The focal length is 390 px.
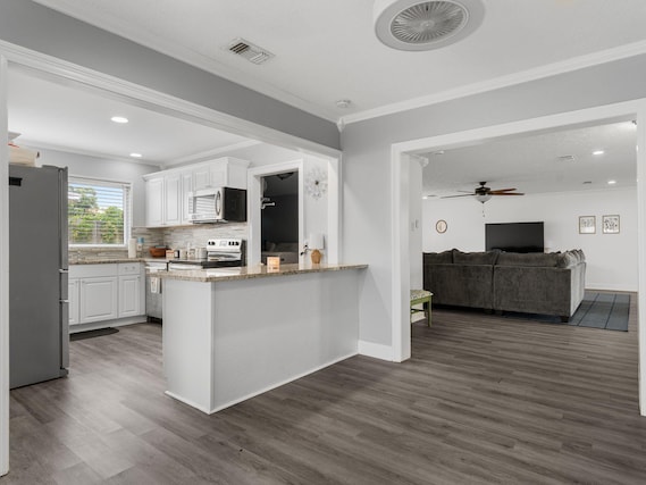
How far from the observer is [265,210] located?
8.84 metres

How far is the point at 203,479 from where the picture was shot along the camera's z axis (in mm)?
1885

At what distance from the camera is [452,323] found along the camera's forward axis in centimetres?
550

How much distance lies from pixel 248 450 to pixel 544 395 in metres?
2.21

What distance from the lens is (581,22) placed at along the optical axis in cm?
229

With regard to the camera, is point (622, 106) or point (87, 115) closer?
point (622, 106)

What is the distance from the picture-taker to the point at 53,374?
3394mm

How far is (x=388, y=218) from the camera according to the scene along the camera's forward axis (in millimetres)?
3790

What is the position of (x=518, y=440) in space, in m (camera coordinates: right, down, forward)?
(1.14, 1.15, 2.20)

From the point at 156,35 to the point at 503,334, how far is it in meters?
4.77

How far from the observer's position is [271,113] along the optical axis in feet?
11.3

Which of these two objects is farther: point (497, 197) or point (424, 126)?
point (497, 197)

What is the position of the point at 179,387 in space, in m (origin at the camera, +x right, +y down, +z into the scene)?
(-1.05, 1.07, 2.89)

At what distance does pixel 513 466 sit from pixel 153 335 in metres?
4.33

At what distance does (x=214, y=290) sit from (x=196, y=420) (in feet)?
2.75

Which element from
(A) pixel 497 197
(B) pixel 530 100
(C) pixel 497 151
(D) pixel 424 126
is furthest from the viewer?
(A) pixel 497 197

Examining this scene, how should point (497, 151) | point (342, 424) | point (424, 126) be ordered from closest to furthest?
1. point (342, 424)
2. point (424, 126)
3. point (497, 151)

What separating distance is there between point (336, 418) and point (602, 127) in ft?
14.2

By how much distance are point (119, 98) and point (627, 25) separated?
10.4 ft

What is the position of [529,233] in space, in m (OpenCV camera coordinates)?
(5.51, -0.24, 10.09)

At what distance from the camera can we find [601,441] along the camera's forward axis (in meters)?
2.18

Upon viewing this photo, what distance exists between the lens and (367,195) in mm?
3954

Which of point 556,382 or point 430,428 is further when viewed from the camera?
point 556,382
